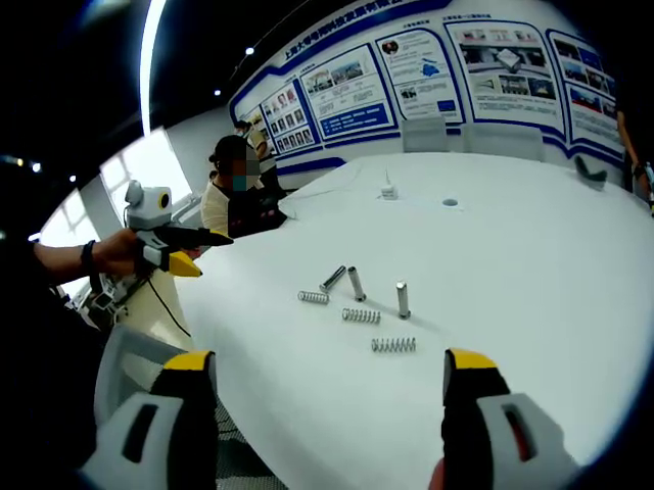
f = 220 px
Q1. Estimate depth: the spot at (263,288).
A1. 40.8 cm

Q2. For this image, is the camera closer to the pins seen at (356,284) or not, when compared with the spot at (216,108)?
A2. Yes

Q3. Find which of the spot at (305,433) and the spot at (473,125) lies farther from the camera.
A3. The spot at (473,125)

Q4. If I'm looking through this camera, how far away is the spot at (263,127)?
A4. 329.4 cm

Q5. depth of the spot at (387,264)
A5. 35.3 cm

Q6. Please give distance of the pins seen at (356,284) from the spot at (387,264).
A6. 9.1 cm

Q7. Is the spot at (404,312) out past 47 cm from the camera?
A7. No

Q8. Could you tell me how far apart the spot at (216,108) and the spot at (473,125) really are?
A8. 502.1 cm

